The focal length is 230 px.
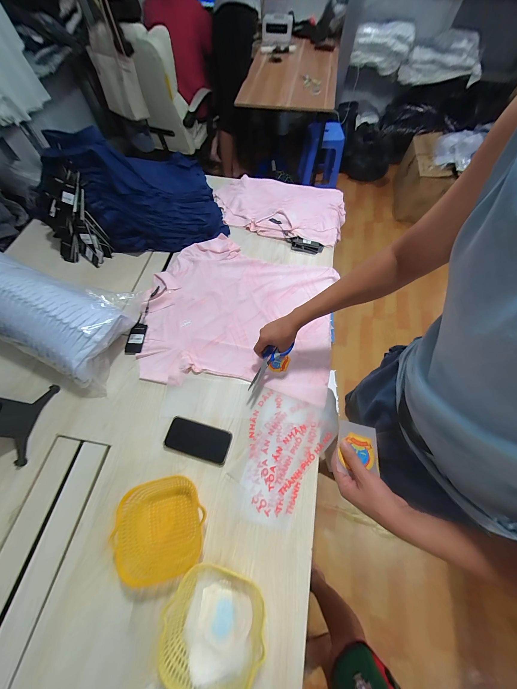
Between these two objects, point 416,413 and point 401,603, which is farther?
point 401,603

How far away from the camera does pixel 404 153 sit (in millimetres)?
2038

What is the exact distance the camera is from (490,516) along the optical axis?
0.36 metres

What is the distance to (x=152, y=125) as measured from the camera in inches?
65.64

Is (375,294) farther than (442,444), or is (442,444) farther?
(375,294)

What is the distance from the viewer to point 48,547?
1.674 feet

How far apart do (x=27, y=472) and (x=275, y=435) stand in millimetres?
618

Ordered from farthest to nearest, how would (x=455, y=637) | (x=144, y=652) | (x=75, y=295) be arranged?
(x=455, y=637) → (x=75, y=295) → (x=144, y=652)

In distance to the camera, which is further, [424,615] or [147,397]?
[424,615]

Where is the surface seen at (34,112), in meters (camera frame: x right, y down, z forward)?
(-1.407, -1.459, 1.462)

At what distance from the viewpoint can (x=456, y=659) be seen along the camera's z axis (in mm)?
954

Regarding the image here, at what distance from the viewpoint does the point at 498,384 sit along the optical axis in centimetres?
23.6

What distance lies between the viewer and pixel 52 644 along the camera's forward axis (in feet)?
1.47

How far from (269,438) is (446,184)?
7.028ft

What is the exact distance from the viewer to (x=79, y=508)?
540 millimetres

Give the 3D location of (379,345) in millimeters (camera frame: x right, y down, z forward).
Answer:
(792, 5, 1517)

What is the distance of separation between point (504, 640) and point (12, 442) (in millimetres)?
2028

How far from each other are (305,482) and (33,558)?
62.0 centimetres

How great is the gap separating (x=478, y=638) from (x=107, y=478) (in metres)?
1.68

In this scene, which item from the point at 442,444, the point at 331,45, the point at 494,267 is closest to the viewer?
the point at 494,267

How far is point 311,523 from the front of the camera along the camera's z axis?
0.53 meters

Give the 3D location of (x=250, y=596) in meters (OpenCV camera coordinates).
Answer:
(-0.016, 0.493, 0.454)

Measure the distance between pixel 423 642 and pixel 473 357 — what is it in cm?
151.3
